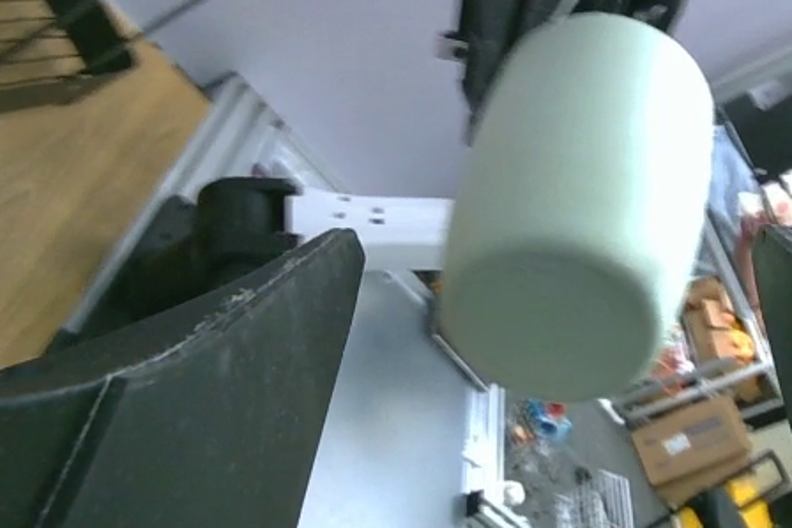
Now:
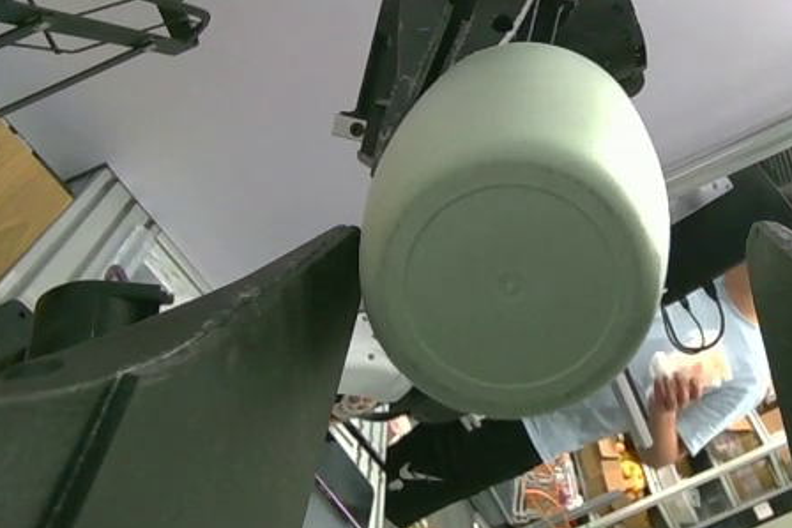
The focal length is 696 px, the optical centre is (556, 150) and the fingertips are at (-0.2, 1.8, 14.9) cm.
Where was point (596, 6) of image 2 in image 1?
out of view
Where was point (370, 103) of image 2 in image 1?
[468, 30]
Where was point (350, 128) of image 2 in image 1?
[453, 50]
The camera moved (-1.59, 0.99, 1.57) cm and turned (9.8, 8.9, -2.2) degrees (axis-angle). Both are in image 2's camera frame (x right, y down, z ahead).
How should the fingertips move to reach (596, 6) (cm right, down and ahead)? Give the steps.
Match in image 1: out of view, so can't triangulate
Estimated depth ≈ 35.3 cm
Right of the camera = (x - centre x) × depth / focal length = (596 - 556) × 35.3 / 696 = 2.0 cm
Down from the camera = (y - centre y) × depth / focal length = (6 - 150) × 35.3 / 696 = -7.3 cm
From the fingertips = (right, down, depth) - fingertips = (2.0, -7.3, 35.3) - (-0.2, 1.8, 14.9) = (2.2, -9.1, 20.4) cm
Between the fingers? no
